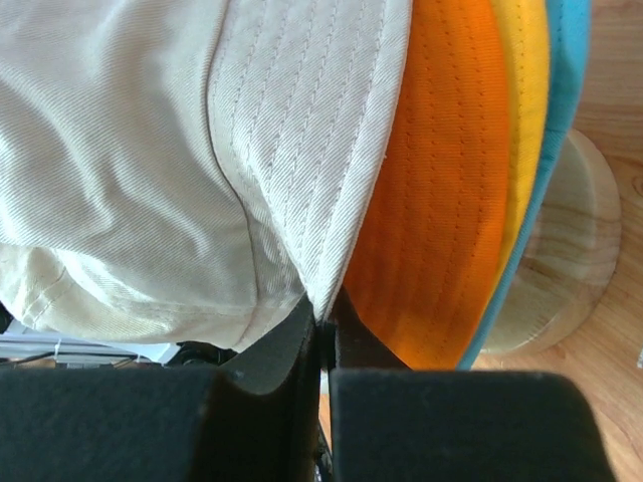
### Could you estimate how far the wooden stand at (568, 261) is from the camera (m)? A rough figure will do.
0.21 m

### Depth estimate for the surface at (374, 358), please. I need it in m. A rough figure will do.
0.08 m

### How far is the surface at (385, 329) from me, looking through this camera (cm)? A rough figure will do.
14 cm

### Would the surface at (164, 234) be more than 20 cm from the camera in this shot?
no

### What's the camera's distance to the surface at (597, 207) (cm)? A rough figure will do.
21 cm

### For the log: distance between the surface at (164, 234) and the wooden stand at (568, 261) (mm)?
193 mm

